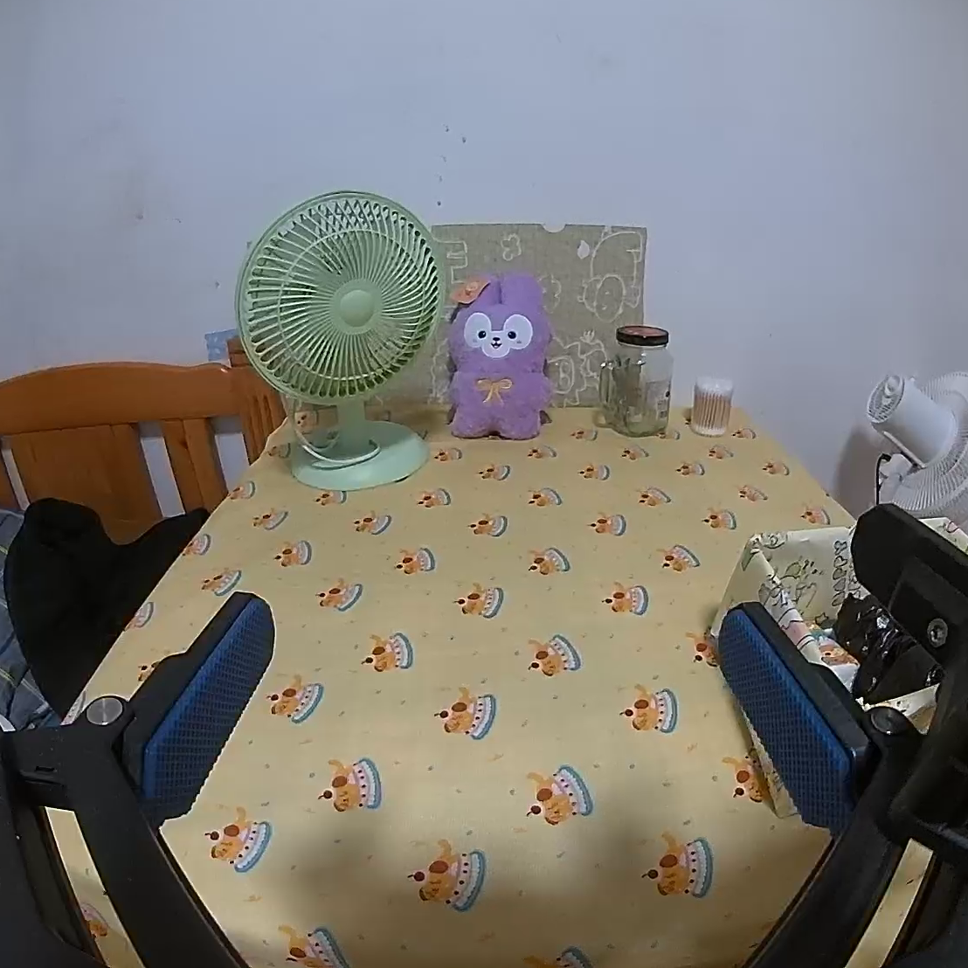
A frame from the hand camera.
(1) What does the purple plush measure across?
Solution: 4.8 inches
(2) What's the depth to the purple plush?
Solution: 27.5 inches
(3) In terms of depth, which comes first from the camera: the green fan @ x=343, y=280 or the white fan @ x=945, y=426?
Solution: the green fan
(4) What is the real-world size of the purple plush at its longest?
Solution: 8.9 inches
